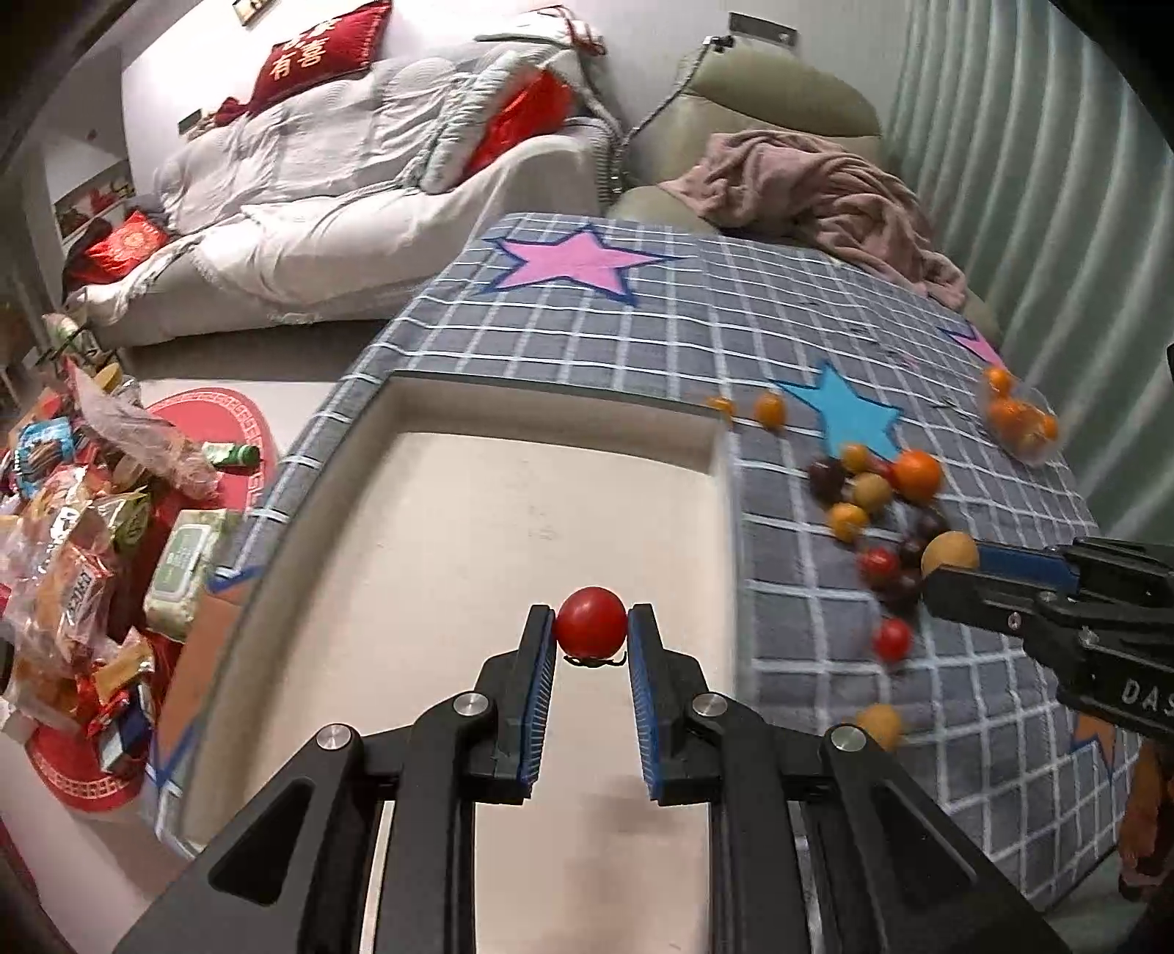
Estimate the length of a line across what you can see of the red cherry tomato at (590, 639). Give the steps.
Actual size ≈ 2.3 cm
Opposite edges: (590, 586), (590, 668)
Apparent size = 668 - 586 = 82 px
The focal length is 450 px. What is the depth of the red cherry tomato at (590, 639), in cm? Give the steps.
Depth = focal length * actual size / apparent size = 450 * 2.3 / 82 = 12.6 cm
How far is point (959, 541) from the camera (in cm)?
12.3
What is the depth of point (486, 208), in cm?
79.7
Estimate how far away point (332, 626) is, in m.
0.187
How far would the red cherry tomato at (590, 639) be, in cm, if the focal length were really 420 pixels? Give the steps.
Depth = focal length * actual size / apparent size = 420 * 2.3 / 82 = 11.8 cm
